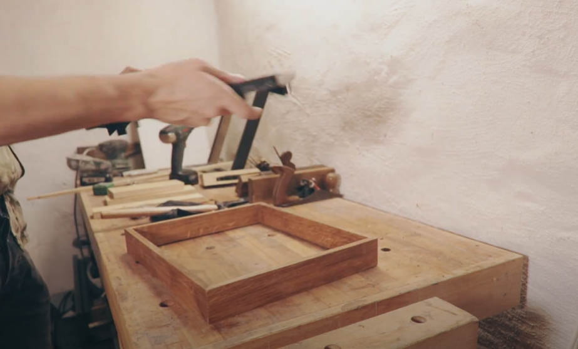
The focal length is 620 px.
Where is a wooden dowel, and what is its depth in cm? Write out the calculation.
Position in the image: (156, 211)
Endpoints: (101, 215), (217, 206)
Size in the image = √((217 - 101)² + (215 - 206)²) = 116 px
Real size ≈ 27.0 cm
Depth = focal length · real size / size in the image = 620 · 27.0 / 116 = 144.3 cm
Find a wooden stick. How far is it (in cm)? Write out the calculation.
Position in the image: (90, 187)
Endpoints: (27, 199), (168, 174)
Size in the image = √((168 - 27)² + (199 - 174)²) = 143 px
Real size ≈ 40.5 cm
Depth = focal length · real size / size in the image = 620 · 40.5 / 143 = 175.6 cm
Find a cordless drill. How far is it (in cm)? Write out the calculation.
Position in the image: (178, 152)
Endpoints: (171, 125), (186, 183)
Size in the image = √((186 - 171)² + (183 - 125)²) = 60 px
Real size ≈ 17.2 cm
Depth = focal length · real size / size in the image = 620 · 17.2 / 60 = 177.7 cm
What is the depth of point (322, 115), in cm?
166.1
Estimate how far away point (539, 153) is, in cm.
115.8
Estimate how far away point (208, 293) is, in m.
1.011
